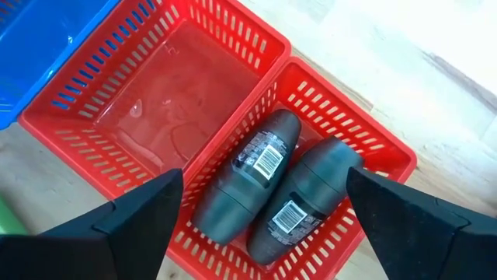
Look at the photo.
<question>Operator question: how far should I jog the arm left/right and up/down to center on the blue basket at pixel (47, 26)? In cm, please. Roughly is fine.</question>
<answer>19 centimeters left, 7 centimeters up</answer>
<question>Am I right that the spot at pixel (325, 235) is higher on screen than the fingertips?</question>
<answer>No</answer>
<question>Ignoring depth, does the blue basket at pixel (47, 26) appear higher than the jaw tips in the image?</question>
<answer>Yes</answer>
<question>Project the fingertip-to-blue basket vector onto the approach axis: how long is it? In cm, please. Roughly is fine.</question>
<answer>About 14 centimeters</answer>
